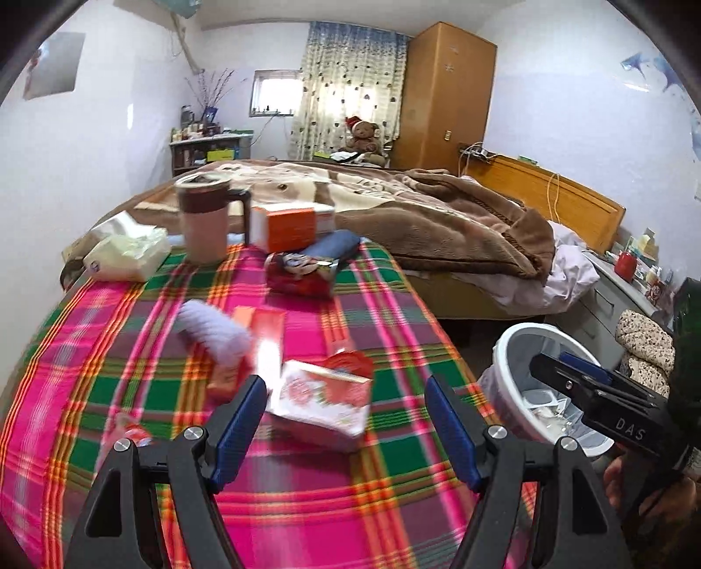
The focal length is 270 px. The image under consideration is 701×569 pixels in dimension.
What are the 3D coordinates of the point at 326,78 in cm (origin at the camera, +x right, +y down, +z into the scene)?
(-20.2, -219.6, 187.9)

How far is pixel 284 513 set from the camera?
5.53 inches

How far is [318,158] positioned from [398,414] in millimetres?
2526

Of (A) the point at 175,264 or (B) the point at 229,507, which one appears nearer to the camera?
(B) the point at 229,507

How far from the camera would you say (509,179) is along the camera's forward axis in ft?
4.618

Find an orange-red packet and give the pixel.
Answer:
(263, 324)

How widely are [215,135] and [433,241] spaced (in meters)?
2.281

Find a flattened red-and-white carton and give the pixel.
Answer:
(324,402)

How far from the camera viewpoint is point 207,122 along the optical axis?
6.241 ft

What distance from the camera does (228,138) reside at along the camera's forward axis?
193.1 cm

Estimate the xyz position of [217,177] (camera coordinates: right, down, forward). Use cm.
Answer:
(-19.1, -19.2, 33.1)

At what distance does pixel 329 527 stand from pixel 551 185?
1.697 metres

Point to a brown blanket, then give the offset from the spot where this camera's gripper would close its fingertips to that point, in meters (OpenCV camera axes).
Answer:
[438, 219], offset (0.282, -0.309, 0.644)

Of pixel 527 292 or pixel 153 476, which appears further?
pixel 527 292

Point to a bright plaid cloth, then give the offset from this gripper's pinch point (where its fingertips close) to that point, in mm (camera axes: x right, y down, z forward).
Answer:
(131, 394), offset (-204, 48, 53)

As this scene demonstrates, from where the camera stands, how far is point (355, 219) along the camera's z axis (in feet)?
2.279

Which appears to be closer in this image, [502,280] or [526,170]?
[502,280]

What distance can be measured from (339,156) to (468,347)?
202.6cm

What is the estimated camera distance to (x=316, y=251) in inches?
15.49

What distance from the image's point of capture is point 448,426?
86 mm

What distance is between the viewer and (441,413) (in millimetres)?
94
